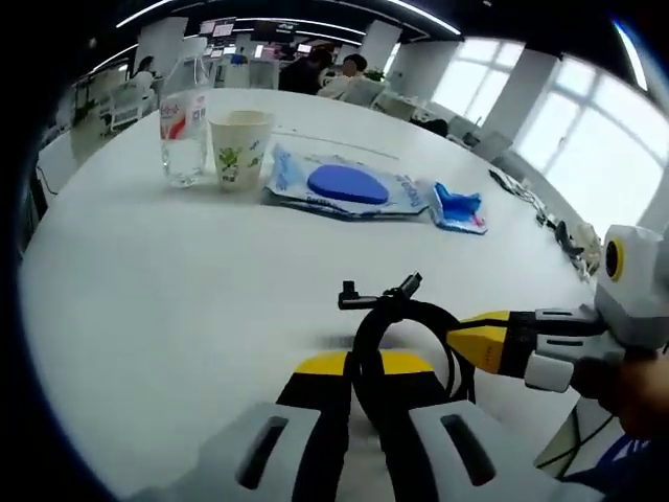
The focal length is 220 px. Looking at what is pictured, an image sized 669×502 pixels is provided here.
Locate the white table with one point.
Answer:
(157, 282)

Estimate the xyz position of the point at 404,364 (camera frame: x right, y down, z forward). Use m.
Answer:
(0.021, 0.047, 0.088)

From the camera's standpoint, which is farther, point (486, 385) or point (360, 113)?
point (360, 113)

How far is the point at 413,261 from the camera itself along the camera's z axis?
23.4cm

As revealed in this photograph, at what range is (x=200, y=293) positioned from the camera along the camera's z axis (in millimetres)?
135

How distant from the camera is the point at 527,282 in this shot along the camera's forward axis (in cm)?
30.7

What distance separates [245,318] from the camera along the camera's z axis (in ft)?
0.453

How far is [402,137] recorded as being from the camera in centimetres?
61.8

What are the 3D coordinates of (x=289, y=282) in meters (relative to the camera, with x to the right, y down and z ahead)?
(-0.053, 0.019, 0.169)

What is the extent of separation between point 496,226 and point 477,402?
1.238 feet

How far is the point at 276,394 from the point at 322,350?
1.78 inches

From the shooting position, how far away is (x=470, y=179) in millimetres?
581

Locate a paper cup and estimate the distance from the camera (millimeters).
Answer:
[239,150], 180 millimeters

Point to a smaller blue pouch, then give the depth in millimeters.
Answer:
(456, 204), 334 millimeters

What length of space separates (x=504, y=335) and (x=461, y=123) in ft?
10.032

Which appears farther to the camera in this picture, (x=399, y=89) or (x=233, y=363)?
(x=399, y=89)

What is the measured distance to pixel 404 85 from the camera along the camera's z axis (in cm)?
412.0

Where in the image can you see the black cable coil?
(402, 335)

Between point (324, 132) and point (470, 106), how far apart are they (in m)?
3.495

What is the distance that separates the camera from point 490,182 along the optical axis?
0.690m

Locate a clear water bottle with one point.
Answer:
[185,131]
